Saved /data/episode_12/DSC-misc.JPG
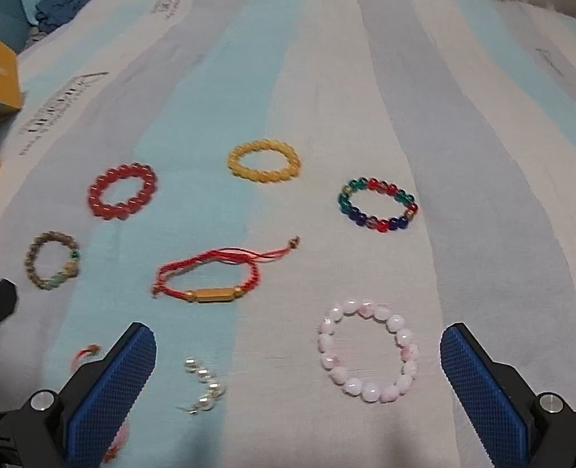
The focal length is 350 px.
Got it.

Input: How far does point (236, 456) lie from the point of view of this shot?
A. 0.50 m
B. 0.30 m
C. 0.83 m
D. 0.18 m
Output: D
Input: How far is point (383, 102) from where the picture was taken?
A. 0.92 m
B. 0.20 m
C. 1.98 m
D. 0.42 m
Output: D
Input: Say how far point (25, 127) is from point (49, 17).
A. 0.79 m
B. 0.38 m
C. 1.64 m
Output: A
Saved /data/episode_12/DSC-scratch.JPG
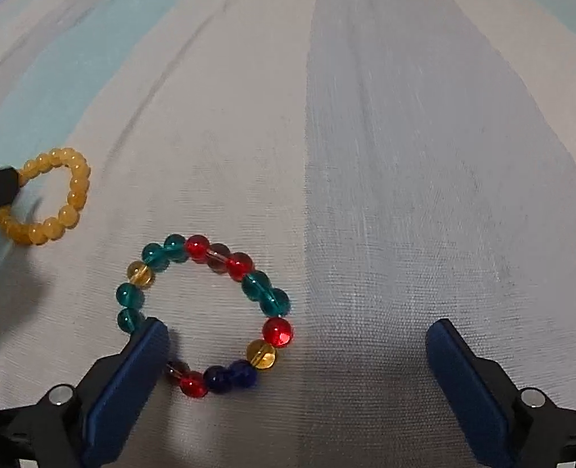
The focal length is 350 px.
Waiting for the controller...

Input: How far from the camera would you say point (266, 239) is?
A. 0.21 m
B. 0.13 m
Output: B
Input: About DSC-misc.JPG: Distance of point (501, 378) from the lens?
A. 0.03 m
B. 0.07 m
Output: B
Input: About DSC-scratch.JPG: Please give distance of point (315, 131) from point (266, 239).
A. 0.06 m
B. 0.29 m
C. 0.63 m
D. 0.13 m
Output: A
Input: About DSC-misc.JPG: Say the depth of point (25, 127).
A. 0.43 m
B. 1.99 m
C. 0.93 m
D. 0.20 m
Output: A
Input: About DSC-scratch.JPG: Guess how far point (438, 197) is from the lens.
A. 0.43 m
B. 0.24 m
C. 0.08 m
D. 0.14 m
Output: D
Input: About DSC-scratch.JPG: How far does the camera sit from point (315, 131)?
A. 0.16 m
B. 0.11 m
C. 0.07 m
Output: A
